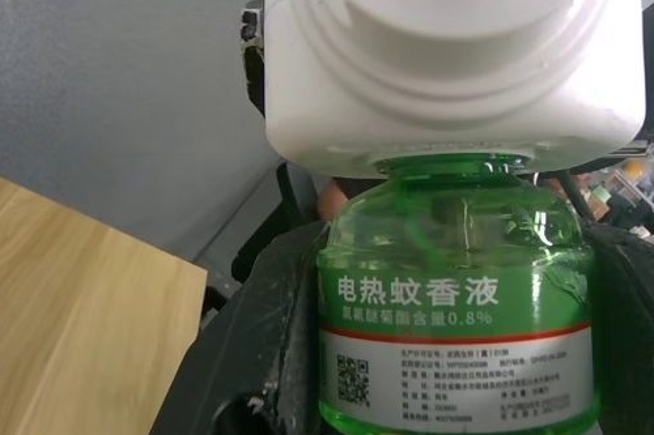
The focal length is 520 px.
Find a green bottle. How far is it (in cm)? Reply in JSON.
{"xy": [457, 323], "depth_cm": 6.7}
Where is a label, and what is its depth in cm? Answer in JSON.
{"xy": [454, 354], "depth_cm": 6.7}
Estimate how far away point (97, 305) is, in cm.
41.8
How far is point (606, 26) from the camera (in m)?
0.069
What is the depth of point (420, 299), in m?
0.068
